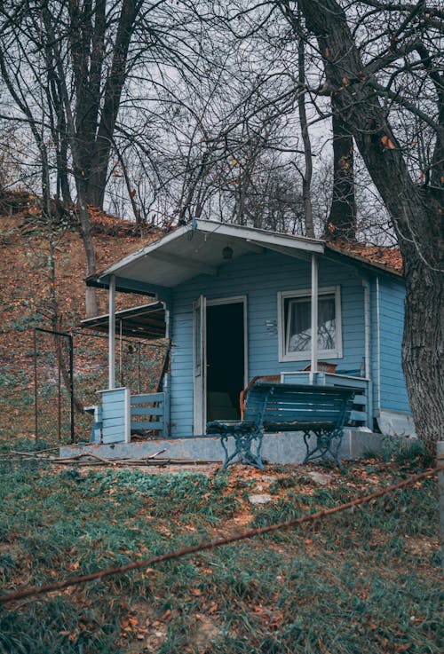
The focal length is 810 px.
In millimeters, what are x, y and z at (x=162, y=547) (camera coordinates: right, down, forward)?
(-454, 1674, 6141)

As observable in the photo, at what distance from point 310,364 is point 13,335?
13.6 meters

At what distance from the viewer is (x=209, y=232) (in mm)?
12398

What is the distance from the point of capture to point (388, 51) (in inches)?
397

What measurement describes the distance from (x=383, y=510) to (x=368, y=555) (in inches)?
50.0

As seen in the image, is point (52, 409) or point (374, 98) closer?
point (374, 98)

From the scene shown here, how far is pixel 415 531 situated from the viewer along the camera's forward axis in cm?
736

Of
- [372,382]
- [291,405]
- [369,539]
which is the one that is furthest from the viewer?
[372,382]

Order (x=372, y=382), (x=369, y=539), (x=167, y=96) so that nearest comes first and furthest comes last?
(x=369, y=539)
(x=372, y=382)
(x=167, y=96)

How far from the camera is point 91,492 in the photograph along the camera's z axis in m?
8.40

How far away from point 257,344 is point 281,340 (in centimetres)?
51

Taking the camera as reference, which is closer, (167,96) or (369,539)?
(369,539)

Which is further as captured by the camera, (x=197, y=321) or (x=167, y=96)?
(x=167, y=96)

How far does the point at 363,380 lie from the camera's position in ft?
40.4

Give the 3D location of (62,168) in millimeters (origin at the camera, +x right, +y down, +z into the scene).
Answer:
(-3762, -3752, 19141)

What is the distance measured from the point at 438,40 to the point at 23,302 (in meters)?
14.0

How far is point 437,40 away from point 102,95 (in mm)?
12499

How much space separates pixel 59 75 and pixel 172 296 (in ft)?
27.6

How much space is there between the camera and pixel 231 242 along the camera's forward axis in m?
13.4

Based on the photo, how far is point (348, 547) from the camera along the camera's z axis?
22.5 ft

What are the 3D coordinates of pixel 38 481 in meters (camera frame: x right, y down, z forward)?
(-2.07, 1.74, 9.16)

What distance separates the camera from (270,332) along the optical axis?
13664mm

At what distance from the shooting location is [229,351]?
16.0m
